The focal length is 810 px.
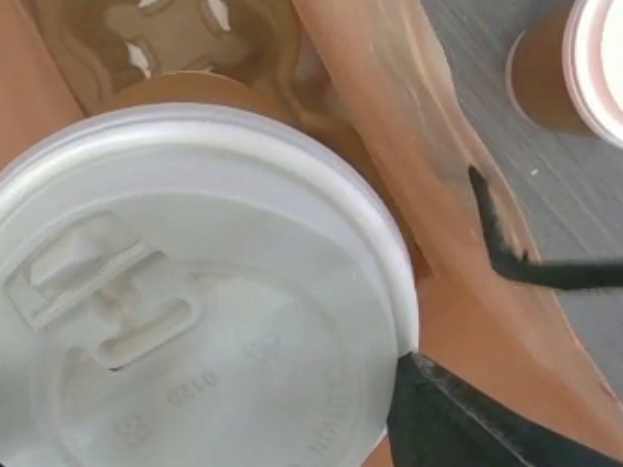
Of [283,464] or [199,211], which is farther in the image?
[283,464]

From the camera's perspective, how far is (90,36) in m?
0.351

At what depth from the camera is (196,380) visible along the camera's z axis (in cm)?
14.0

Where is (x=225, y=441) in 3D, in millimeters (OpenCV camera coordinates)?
(-16, 38, 146)

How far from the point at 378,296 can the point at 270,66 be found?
0.799 feet

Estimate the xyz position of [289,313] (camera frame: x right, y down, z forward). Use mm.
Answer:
(-4, 14, 137)

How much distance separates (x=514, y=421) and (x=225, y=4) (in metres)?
0.283

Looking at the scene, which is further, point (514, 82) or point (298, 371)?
point (514, 82)

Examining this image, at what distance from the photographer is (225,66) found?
1.193ft

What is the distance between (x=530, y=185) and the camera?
0.470 m

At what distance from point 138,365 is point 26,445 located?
2.7cm

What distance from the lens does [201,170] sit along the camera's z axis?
12.9 centimetres

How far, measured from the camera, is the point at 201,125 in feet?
0.425

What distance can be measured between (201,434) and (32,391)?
0.032 m

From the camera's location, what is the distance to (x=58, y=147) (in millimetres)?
127

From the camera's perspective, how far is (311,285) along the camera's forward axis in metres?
0.135

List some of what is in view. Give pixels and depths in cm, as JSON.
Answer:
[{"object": "pulp cup tray", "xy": [162, 8], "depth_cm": 35.1}, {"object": "takeout coffee", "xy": [181, 324], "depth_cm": 13.5}]
